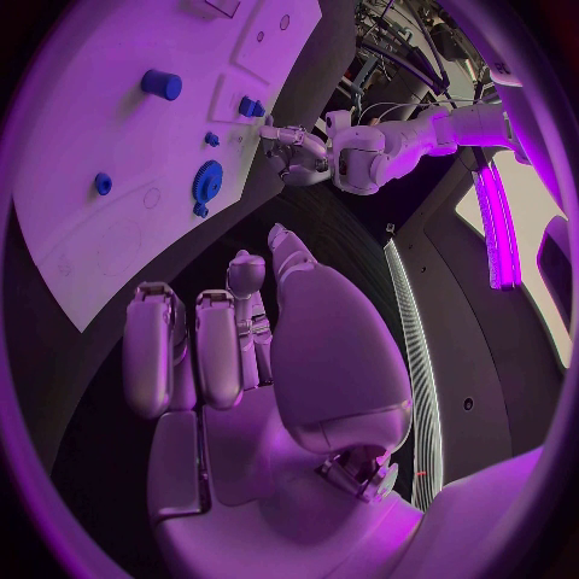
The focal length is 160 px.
Query: Is the camera closer to the gear located at (206, 183) than to the surface at (423, 264)? (yes/no)
Result: Yes.
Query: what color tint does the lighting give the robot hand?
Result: purple
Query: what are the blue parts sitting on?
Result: a white board
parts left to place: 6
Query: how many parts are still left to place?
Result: there are 6 parts left to place.
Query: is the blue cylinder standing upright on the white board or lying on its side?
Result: standing upright
